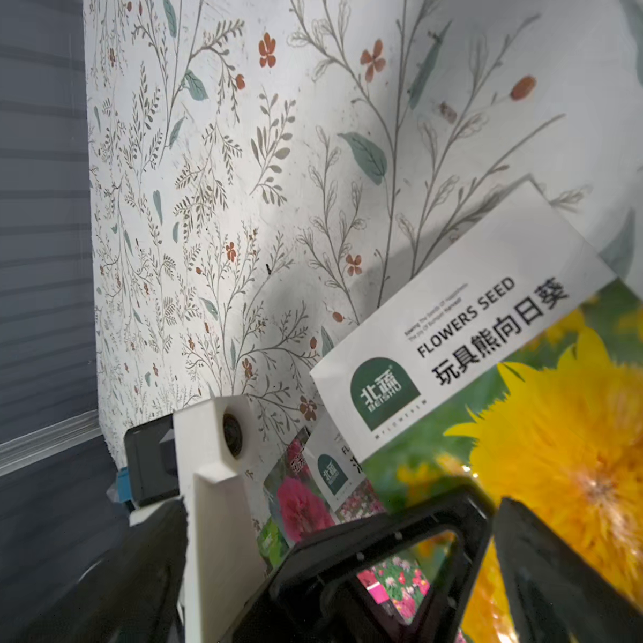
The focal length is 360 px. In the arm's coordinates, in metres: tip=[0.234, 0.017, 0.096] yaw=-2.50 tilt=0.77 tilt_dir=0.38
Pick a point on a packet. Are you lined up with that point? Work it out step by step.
Packet: at (599, 473)
Going straight down, the gripper lands at: (490, 395)
Gap right in the picture: about 0.044 m
Gap up in the picture: about -0.005 m
Picture right, in the arm's axes = (cos(yaw), sin(yaw)) = (cos(-2.50), sin(-2.50)) = (-0.801, -0.598)
Picture up, in the arm's axes = (-sin(yaw), cos(yaw)) = (0.598, -0.801)
Move = gap right * picture right + gap up * picture up = 0.044 * (-0.801, -0.598) + (-0.005) * (0.598, -0.801) = (-0.038, -0.022) m
New position = tip + move = (0.234, 0.017) + (-0.038, -0.022) = (0.196, -0.005) m
Length of the move = sqrt((-0.038)^2 + (-0.022)^2) = 0.044 m
Lined up (within 0.02 m)? 0.044 >= 0.02, so no
